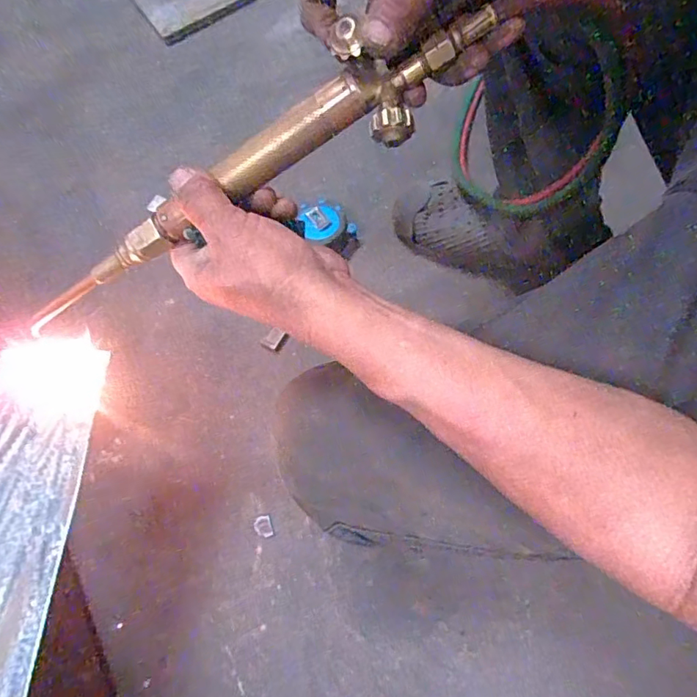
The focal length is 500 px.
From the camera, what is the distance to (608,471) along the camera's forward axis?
9.56 inches

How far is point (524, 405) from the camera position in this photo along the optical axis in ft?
0.86

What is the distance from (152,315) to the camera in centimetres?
69.5

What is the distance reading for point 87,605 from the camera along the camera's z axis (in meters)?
0.57

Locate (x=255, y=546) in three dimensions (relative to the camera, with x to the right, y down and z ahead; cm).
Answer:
(-10.7, 22.9, 58.2)

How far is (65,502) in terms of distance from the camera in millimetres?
406

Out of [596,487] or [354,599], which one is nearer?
[596,487]

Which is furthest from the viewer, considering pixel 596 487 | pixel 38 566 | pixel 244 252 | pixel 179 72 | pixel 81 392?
pixel 179 72

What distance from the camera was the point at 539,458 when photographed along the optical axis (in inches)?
10.01

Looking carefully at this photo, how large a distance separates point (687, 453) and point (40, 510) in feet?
1.49

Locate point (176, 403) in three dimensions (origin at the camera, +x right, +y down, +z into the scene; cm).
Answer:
(-22.5, 7.2, 65.7)

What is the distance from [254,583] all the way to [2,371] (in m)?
0.34

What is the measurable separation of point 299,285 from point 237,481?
39.5 cm

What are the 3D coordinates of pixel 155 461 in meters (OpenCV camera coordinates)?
(-0.241, 0.141, 0.630)

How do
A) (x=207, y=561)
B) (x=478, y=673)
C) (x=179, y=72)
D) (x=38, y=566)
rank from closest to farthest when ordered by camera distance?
(x=38, y=566)
(x=478, y=673)
(x=207, y=561)
(x=179, y=72)

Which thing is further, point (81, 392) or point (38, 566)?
point (81, 392)

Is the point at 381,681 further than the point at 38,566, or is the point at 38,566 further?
the point at 381,681

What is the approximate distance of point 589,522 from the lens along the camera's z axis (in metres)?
0.25

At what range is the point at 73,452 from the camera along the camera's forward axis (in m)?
0.42

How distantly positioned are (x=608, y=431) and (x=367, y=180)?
547 mm

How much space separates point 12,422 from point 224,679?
0.35m

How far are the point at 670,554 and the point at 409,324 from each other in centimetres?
16.9

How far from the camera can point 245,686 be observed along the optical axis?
53.6cm
